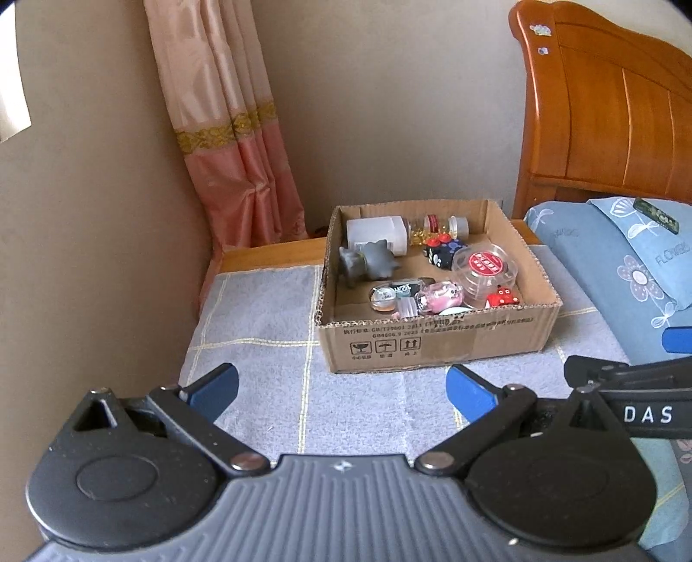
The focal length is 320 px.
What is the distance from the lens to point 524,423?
8.0 centimetres

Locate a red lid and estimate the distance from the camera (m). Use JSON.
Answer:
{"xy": [487, 266], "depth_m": 0.355}

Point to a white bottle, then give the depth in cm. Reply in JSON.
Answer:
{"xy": [376, 234], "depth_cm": 44.0}

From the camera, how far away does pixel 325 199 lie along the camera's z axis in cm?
105.5

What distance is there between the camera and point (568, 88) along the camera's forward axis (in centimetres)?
58.0

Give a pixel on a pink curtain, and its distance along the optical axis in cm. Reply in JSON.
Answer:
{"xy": [234, 143], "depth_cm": 60.8}

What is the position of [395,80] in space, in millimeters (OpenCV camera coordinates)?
(149, -605, 778)

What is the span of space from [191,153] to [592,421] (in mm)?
758

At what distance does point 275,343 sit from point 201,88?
0.52m

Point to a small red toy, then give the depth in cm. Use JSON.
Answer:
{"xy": [502, 299], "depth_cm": 30.5}

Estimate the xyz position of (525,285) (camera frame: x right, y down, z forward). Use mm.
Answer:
(227, -6, 357)

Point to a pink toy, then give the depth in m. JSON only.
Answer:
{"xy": [441, 296], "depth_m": 0.355}

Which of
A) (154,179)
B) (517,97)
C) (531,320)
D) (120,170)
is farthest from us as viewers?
(517,97)

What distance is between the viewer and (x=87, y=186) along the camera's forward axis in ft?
1.28

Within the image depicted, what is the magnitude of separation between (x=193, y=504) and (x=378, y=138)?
1.00 meters

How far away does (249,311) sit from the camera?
0.42 meters

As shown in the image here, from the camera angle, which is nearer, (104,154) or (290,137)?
(104,154)

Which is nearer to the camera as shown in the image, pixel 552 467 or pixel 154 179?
pixel 552 467

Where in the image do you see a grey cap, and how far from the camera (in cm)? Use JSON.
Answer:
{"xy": [460, 228], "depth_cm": 44.9}

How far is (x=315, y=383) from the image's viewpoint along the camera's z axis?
0.34 m

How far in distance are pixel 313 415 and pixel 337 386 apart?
0.04 m

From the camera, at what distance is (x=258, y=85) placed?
62.4 cm

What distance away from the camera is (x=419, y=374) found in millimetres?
329
